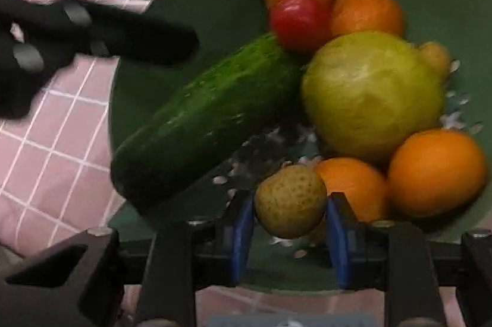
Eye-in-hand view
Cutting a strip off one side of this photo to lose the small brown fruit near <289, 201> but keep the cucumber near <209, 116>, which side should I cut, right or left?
right
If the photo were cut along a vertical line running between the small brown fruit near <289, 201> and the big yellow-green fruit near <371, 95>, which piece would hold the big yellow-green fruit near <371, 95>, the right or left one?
right
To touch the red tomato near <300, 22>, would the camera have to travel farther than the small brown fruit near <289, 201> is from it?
yes
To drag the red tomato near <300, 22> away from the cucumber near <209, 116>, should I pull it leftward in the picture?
no
